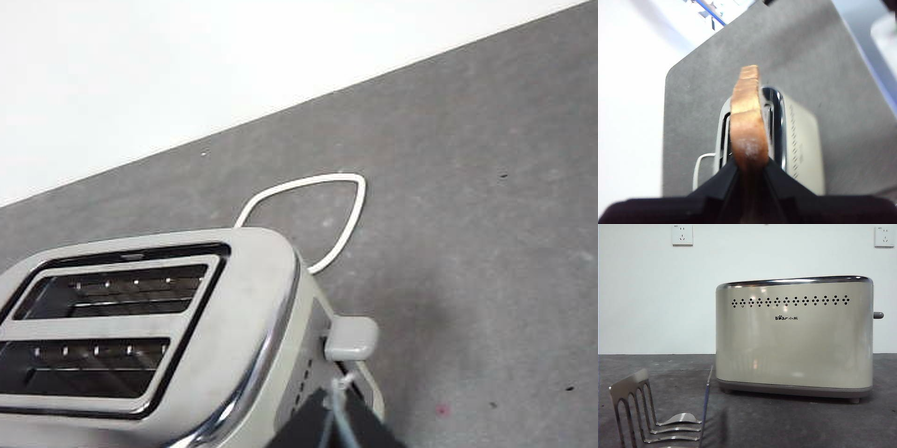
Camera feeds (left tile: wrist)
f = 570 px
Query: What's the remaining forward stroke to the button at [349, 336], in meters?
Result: about 0.175 meters
